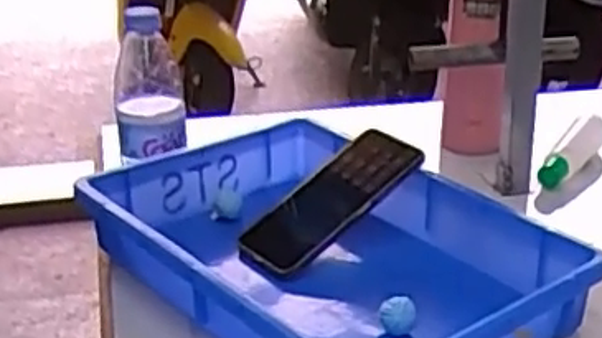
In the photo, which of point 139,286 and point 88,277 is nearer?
point 139,286

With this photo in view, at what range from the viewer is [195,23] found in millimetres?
2444

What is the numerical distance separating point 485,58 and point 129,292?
383 mm

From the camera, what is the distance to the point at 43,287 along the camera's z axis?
6.880 feet

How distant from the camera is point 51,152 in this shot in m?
2.690

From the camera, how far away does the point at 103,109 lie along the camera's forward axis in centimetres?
285.9

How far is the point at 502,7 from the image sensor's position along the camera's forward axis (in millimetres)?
880

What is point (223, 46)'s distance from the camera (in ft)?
8.092

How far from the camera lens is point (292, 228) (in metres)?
0.763

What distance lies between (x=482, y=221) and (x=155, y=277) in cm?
25.7

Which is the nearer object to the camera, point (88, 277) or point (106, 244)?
point (106, 244)

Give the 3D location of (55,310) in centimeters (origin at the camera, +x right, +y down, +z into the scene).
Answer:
(-50.0, 29.2, 197.4)

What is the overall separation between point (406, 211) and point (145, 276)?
222mm

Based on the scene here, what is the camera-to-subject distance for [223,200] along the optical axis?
2.727ft

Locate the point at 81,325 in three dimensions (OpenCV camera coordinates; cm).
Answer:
(-43.7, 31.5, 192.5)

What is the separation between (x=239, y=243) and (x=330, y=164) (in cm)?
12.1

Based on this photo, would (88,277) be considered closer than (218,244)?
No

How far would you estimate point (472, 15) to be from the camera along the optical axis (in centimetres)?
89.2

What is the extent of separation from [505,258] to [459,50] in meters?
0.226

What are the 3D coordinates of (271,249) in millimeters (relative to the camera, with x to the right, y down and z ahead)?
(-23, 65, 761)

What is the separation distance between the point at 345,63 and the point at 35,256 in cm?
111.7
